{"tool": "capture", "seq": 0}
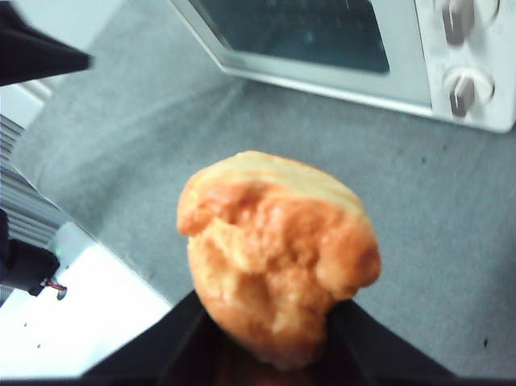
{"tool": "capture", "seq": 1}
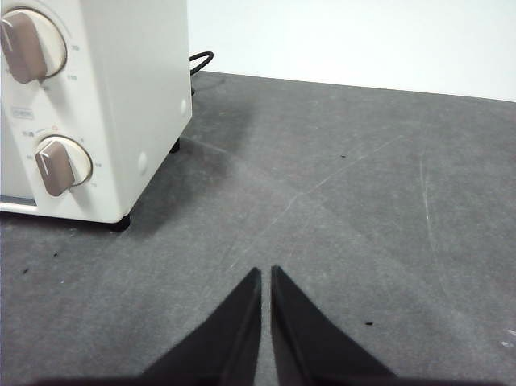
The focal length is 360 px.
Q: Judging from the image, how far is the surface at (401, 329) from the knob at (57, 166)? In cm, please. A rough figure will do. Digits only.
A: 25
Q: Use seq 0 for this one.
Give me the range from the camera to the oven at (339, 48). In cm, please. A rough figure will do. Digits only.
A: 34
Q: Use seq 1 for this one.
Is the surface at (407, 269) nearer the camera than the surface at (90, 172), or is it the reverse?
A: surface at (90, 172)
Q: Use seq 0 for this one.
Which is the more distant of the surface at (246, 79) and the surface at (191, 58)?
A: surface at (191, 58)
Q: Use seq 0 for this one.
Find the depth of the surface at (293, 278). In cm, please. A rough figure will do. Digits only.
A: 8
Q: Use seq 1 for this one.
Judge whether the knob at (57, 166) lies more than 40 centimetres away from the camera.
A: No.
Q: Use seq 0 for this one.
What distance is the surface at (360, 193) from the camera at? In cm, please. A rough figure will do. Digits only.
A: 37
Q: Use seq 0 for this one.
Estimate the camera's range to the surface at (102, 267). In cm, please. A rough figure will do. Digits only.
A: 49
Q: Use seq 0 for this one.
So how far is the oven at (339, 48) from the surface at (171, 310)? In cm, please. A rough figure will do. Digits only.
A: 31
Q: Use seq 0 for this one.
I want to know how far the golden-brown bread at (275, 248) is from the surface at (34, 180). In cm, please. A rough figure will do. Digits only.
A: 72
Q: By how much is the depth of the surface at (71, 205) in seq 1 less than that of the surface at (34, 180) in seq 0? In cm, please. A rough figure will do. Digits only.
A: 41
